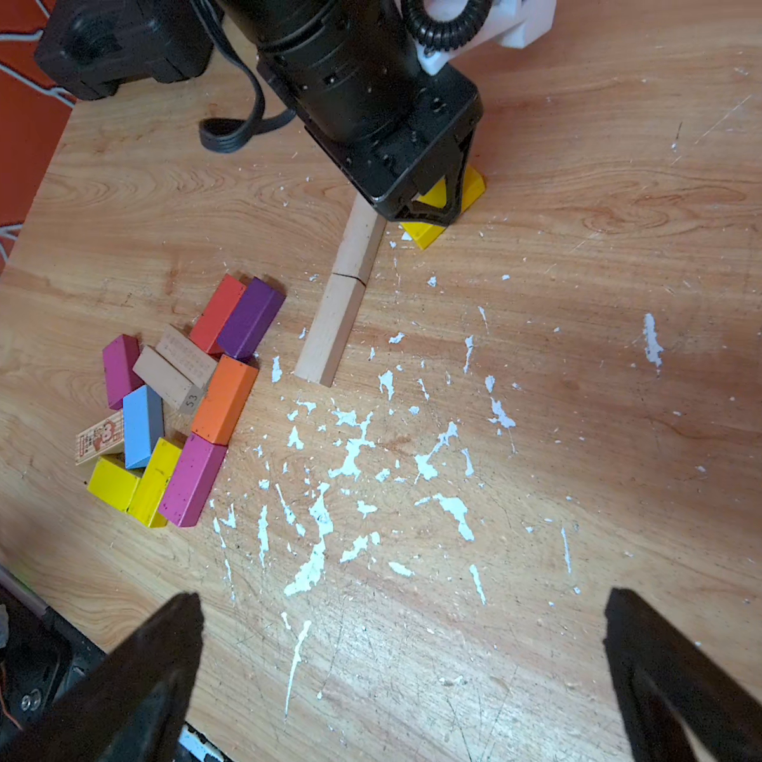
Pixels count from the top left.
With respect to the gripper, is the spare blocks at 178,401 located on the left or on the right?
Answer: left
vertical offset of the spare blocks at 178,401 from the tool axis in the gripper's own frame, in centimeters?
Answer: down: 8.7 centimeters
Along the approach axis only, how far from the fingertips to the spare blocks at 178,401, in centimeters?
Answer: ~23.5 centimeters
